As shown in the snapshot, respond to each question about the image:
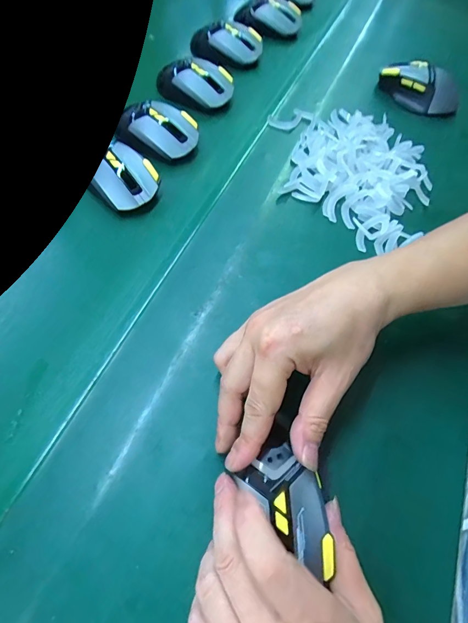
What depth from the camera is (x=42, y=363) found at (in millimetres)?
316

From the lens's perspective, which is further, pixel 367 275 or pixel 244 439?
pixel 367 275

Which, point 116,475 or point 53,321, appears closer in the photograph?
point 116,475

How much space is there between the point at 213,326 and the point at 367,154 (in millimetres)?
295

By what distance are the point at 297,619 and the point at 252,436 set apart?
92mm

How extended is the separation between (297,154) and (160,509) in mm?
414

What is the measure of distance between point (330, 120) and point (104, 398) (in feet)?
1.489

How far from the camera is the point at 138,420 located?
284 mm

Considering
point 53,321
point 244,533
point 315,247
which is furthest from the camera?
point 315,247

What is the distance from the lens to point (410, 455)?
0.292 meters

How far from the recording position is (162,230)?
40.1cm

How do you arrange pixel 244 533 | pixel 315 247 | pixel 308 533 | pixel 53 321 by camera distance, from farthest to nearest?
pixel 315 247 → pixel 53 321 → pixel 308 533 → pixel 244 533

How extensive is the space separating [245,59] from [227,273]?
41.7 cm

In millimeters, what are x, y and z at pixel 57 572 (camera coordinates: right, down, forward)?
(-116, 173, 237)

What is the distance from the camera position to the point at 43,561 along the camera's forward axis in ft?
0.787

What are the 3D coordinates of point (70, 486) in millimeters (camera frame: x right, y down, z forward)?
(-120, 128, 262)

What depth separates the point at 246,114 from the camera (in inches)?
21.10

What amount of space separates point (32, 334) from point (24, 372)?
0.037 metres

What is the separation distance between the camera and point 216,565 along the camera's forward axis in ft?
0.660

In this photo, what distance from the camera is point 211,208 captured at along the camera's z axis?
42.2 centimetres

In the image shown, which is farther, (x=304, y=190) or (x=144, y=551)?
(x=304, y=190)

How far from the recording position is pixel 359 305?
0.239 meters

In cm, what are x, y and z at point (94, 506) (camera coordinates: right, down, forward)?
(-9.9, 13.9, 25.5)
